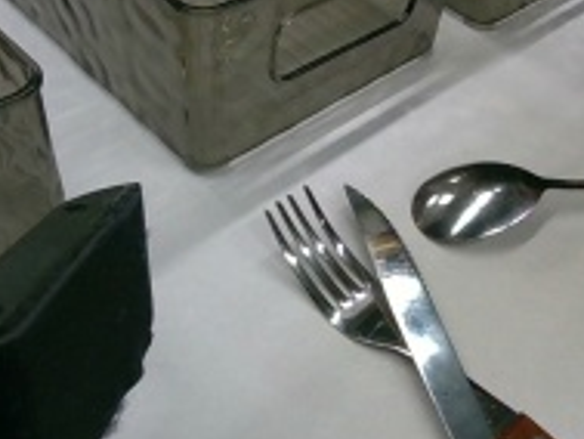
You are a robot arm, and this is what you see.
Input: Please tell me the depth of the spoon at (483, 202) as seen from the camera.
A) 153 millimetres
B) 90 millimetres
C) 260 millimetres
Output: C
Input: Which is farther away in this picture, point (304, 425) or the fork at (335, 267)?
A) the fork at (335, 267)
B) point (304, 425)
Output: A
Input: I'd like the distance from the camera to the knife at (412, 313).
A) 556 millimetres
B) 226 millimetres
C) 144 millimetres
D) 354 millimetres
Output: B
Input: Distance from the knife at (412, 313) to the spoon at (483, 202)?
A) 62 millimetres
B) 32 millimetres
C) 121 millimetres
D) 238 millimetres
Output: A
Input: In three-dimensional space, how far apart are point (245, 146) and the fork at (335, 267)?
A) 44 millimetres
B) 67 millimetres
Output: B
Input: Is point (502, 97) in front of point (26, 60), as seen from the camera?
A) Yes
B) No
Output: B
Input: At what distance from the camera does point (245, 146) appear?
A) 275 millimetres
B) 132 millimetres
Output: A
